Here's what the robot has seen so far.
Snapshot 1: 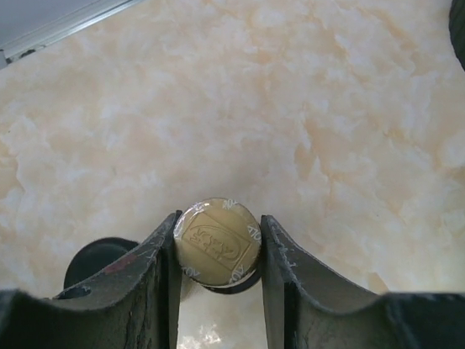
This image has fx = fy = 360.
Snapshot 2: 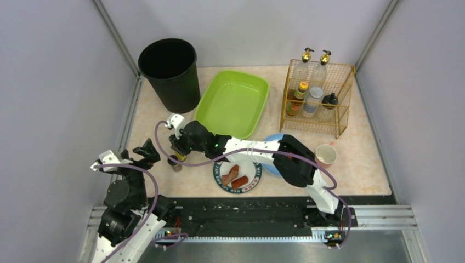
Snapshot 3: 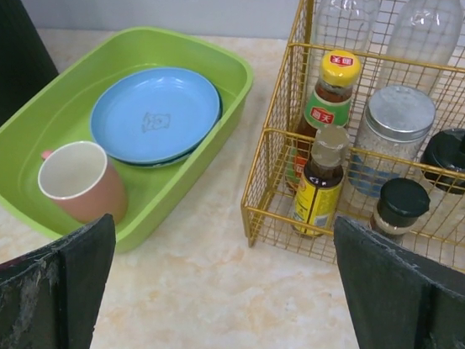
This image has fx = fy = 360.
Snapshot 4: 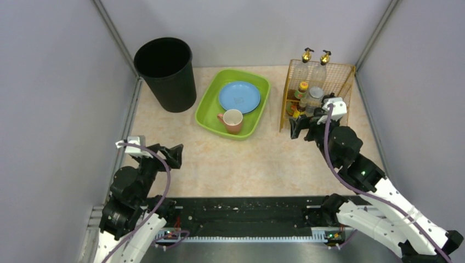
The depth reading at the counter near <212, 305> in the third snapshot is 42.4 cm.
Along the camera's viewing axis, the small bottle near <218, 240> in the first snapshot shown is 11.2 cm out.
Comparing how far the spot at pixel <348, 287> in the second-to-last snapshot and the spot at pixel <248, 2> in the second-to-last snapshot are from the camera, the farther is the spot at pixel <248, 2> in the second-to-last snapshot.
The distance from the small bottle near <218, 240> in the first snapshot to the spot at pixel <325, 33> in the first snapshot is 25.7 cm.
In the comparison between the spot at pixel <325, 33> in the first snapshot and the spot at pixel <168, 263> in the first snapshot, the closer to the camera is the spot at pixel <168, 263> in the first snapshot.
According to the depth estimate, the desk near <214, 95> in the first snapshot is 30.2 cm from the camera.
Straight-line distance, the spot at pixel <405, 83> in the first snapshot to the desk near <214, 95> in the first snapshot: 15.5 cm.
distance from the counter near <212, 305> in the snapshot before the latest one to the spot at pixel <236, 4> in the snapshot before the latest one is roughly 50.6 cm
